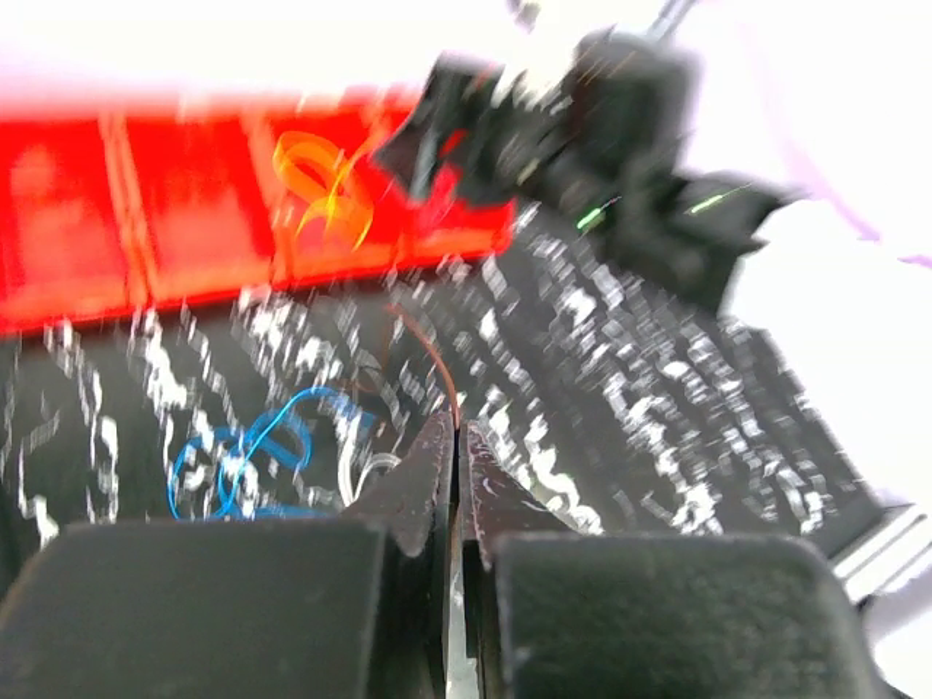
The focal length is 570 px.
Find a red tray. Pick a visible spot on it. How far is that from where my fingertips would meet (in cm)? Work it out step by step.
Where the fingertips would meet: pixel (460, 428), depth ≈ 14.9 cm
Red tray: pixel (134, 207), depth ≈ 47.0 cm
Forward = object depth - fingertip depth = 47.0 - 14.9 = 32.1 cm
Right of the fingertips ≈ -27.7 cm
Down from the fingertips ≈ -14.2 cm
Total distance = √(forward² + right² + down²) = √(32.1² + (-27.7)² + (-14.2)²) = 44.7 cm
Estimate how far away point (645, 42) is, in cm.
30.7
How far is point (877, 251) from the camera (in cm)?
29.1
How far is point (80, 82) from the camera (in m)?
0.54
